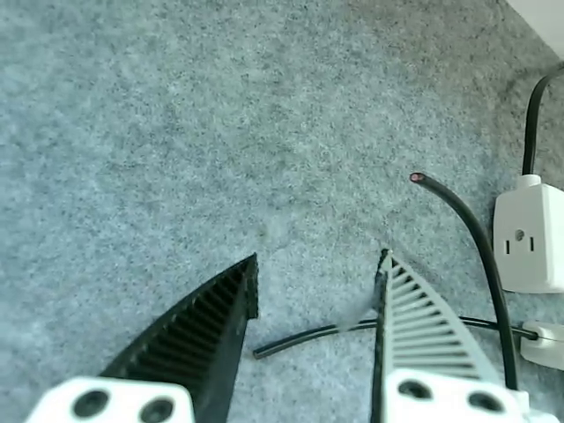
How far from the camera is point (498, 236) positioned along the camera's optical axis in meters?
0.196

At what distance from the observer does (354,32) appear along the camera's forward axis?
195 millimetres

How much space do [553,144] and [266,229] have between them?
0.190 meters

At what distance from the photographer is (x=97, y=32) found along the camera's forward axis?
148 millimetres

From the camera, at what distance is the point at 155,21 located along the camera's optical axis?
0.515 feet

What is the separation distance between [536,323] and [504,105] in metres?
0.120

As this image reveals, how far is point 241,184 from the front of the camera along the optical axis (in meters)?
0.156

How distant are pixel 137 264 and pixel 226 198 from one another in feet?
0.130

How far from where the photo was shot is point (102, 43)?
0.484 feet

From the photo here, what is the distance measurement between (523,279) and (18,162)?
0.677ft

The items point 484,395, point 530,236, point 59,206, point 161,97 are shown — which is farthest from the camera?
point 530,236

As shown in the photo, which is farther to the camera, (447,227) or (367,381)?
(447,227)

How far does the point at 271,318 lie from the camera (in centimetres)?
15.0

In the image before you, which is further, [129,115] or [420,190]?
[420,190]

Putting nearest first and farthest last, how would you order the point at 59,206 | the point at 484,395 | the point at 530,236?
the point at 484,395 → the point at 59,206 → the point at 530,236

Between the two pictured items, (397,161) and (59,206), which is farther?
(397,161)

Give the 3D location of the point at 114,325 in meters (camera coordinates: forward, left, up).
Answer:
(0.130, 0.054, -0.037)

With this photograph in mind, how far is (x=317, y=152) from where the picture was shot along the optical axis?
17.3cm

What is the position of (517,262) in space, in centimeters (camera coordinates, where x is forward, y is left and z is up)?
(18.4, -10.9, -2.3)

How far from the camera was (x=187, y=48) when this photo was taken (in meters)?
0.160

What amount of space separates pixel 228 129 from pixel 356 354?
4.07 inches

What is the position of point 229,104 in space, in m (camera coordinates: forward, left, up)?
(0.162, 0.021, 0.044)

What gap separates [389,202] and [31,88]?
14.6cm
